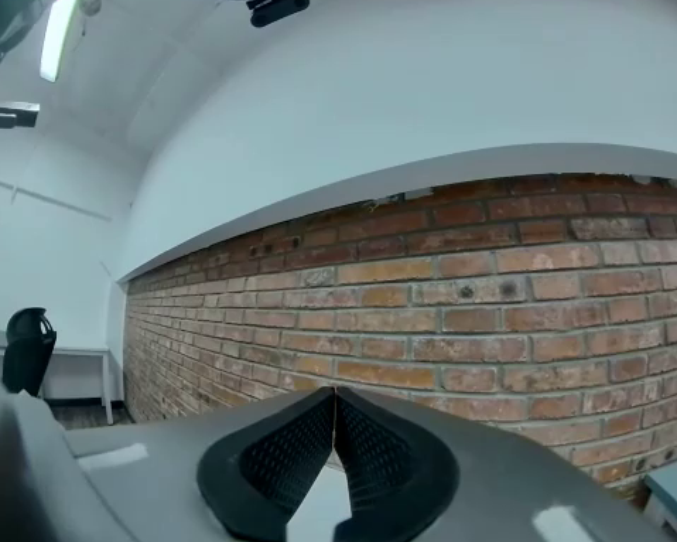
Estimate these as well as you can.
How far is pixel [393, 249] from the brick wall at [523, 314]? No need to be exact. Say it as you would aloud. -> three hundred three millimetres
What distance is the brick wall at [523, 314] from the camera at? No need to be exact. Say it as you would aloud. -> three hundred twenty-two millimetres
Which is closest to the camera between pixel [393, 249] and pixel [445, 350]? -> pixel [445, 350]
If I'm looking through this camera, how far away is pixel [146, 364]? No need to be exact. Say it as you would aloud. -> one thousand one hundred two millimetres
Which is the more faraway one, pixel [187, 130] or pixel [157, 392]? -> pixel [187, 130]
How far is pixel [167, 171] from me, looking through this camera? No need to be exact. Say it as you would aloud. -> one thousand two hundred seven millimetres
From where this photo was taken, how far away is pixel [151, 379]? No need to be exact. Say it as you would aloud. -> one thousand sixteen millimetres
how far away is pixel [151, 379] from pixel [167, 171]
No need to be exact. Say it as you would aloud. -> one thousand four hundred twenty-one millimetres
